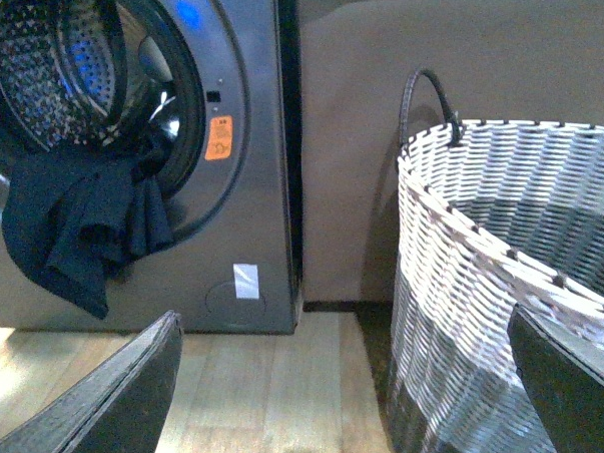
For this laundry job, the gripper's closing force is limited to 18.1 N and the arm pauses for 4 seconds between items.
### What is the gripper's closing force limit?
18.1 N

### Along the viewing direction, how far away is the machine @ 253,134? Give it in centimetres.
The machine @ 253,134 is at a depth of 55 cm.

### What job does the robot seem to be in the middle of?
It seems to be doing laundry, with a dark cloth hanging out of the machine's round opening and a basket nearby.

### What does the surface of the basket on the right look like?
It has a woven pattern in grey and white.

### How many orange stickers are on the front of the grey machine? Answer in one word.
One

